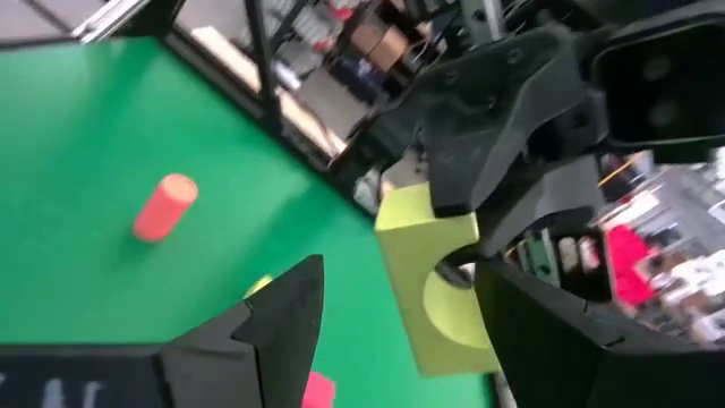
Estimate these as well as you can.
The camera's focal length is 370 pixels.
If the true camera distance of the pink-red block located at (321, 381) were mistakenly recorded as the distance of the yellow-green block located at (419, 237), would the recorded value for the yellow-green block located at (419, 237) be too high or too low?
too high
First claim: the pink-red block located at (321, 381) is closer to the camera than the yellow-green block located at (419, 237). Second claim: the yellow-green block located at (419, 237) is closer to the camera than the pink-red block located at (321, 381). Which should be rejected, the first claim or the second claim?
the first claim
